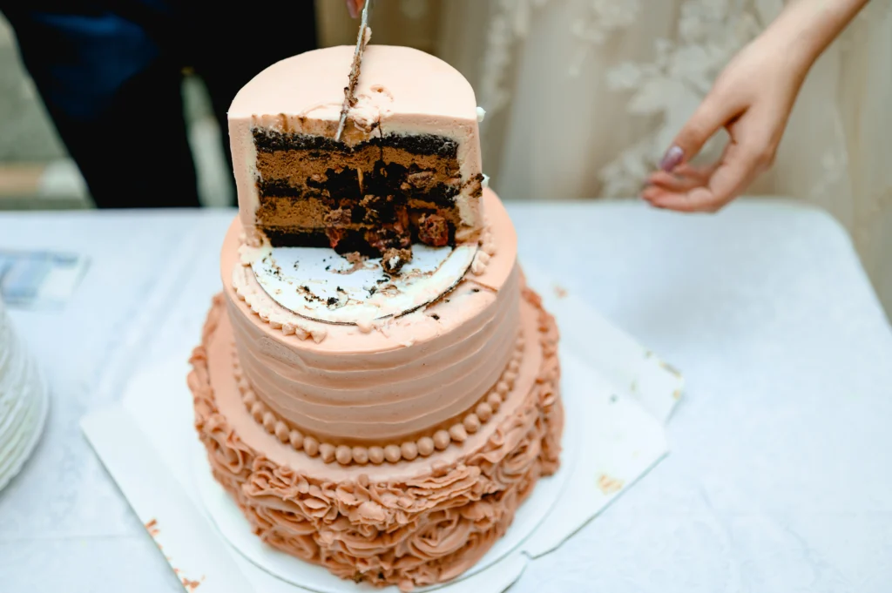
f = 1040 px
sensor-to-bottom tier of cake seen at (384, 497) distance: 68.7 centimetres
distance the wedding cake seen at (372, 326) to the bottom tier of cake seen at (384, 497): 11.6 centimetres
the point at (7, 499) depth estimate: 80.4 centimetres
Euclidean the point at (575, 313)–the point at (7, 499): 49.5 centimetres
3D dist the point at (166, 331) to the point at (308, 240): 27.5 centimetres
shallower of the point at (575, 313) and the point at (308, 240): the point at (308, 240)
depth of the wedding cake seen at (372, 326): 66.2 centimetres
